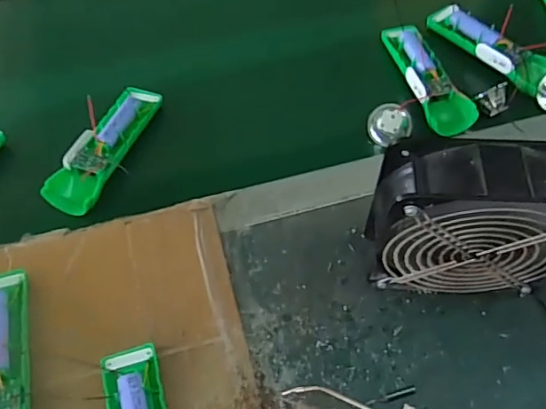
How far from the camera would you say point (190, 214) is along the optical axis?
488 millimetres

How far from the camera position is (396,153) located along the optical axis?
36.8 centimetres

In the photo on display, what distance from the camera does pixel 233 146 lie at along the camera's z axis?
2.734 ft

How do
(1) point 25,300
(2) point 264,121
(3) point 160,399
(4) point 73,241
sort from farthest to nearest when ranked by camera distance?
(2) point 264,121 > (4) point 73,241 > (1) point 25,300 > (3) point 160,399

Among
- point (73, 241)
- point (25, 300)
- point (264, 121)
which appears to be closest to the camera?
point (25, 300)

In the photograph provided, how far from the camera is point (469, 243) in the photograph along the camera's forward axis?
1.220 feet

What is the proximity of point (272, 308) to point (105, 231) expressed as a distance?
6.67 inches

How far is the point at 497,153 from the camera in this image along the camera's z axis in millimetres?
347

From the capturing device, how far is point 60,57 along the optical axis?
2.591 ft

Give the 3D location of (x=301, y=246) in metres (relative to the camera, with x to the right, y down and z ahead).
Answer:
(0.026, 0.038, 0.477)

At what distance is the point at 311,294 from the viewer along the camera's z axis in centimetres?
45.3

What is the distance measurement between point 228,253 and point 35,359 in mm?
181

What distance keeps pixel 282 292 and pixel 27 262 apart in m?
0.23

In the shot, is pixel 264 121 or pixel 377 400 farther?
pixel 264 121

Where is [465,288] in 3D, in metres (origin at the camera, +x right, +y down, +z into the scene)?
(0.161, 0.070, 0.434)

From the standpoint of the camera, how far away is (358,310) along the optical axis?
444 mm

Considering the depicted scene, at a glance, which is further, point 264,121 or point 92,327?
point 264,121

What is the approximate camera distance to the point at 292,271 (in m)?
0.47

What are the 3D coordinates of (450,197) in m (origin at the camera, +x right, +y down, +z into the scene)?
(0.115, -0.005, 0.337)

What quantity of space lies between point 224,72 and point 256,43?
6.5 cm

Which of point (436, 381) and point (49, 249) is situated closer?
point (436, 381)

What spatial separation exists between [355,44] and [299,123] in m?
0.14

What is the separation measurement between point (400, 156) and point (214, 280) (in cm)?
19.2
